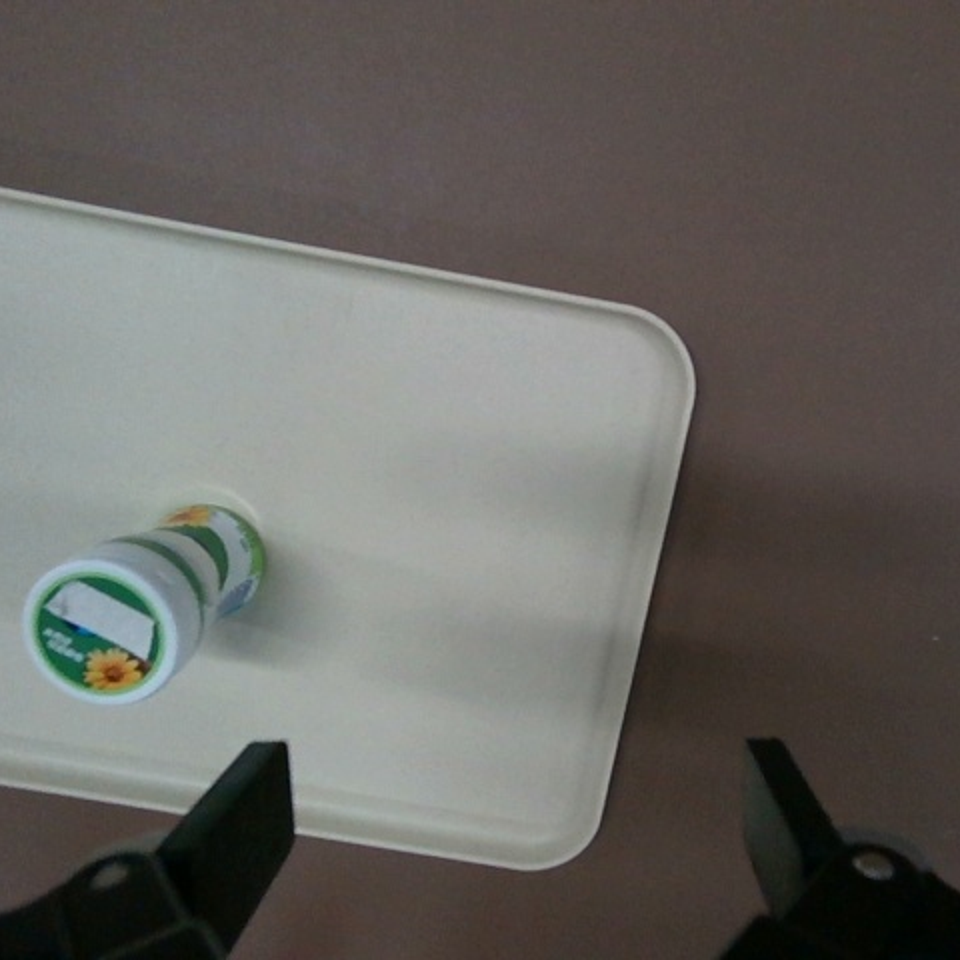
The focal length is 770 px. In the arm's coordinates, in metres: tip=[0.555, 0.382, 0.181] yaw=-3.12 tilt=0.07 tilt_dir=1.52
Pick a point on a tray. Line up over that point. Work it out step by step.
Tray: pixel (451, 449)
Going straight down, the gripper lands at: (551, 516)
Error right in the image: about -0.042 m
Error up in the image: about 0.031 m
Image right, in the arm's axes = (cos(yaw), sin(yaw)) = (cos(-3.12), sin(-3.12)) = (-1.000, -0.022)
Image up, in the arm's axes = (-sin(yaw), cos(yaw)) = (0.022, -1.000)
Move = error right * image right + error up * image up = -0.042 * (-1.000, -0.022) + 0.031 * (0.022, -1.000) = (0.043, -0.030) m
Target = tip + move = (0.555, 0.382) + (0.043, -0.030) = (0.598, 0.352) m
Length of the move = sqrt(0.043^2 + (-0.030)^2) = 0.052 m
Lined up before moving (within 0.02 m)? 0.052 >= 0.02, so no
